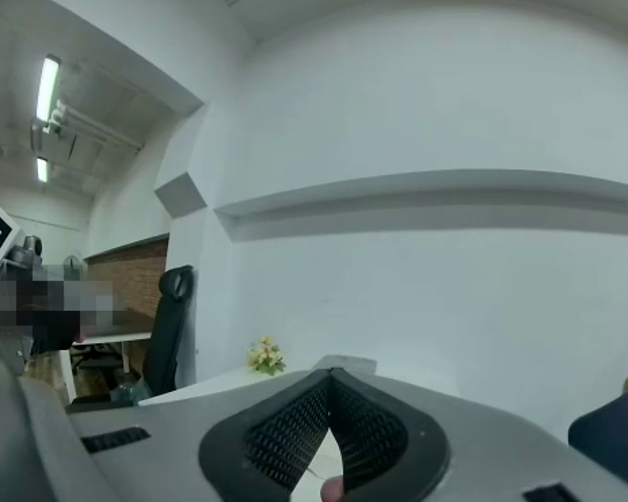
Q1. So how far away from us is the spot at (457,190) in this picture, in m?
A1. 0.664 meters

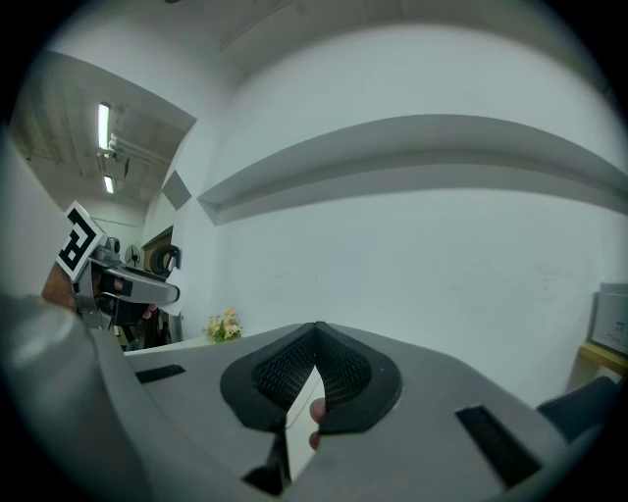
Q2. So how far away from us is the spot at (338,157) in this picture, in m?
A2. 0.480 meters

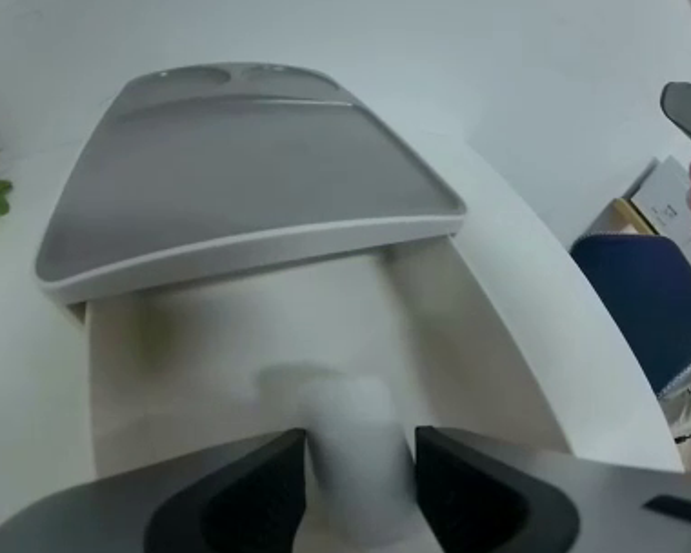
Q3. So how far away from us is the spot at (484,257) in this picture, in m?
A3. 0.246 meters

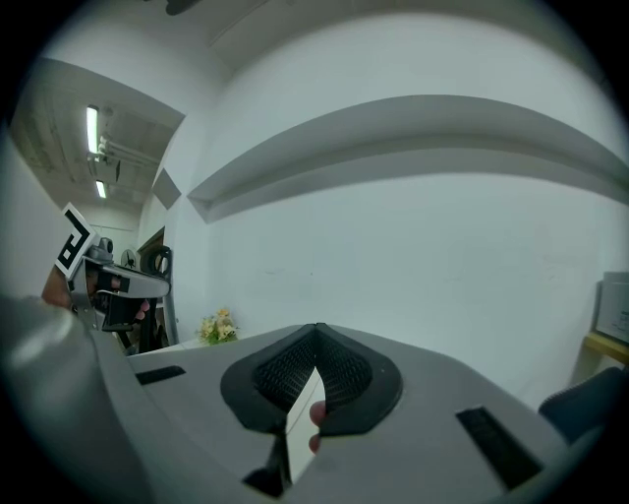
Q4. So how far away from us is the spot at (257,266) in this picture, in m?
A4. 0.587 meters

